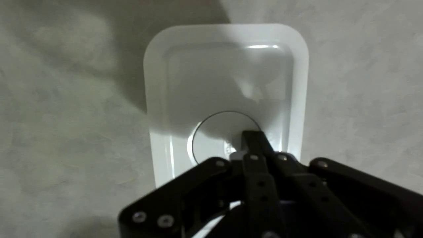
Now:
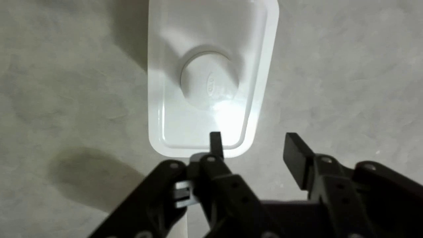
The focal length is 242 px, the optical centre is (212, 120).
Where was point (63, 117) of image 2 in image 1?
[70, 187]
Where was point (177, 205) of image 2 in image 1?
on the gripper
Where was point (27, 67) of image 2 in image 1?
[29, 139]
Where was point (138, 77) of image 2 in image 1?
[145, 137]
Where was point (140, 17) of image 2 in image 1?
[142, 76]
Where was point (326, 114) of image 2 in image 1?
[364, 156]
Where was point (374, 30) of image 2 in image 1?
[410, 57]
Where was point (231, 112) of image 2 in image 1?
hidden
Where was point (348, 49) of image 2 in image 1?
[381, 82]
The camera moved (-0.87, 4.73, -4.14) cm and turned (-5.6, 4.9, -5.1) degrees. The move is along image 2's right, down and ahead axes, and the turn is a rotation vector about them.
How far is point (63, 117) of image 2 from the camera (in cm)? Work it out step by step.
In image 1: (70, 187)
Lens distortion: small
Corrected for the turn = (70, 187) rotated by (5.6, -4.9, 5.1) degrees = (39, 151)
Shift in y = 151 - 117 = 34 px
Pixels from centre = 151 - 120 = 31 px
Depth = (focal length · move down - pixels from centre · move ahead) / shift = (242 · 4.73 - 31 · (-4.14)) / 34 = (1144.66 - (-128.34)) / 34 = 1273 / 34 = 37.4 cm
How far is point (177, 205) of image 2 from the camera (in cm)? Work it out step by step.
In image 1: it moves with the camera, so can't triangulate
Depth by eye ≈ 11.6 cm
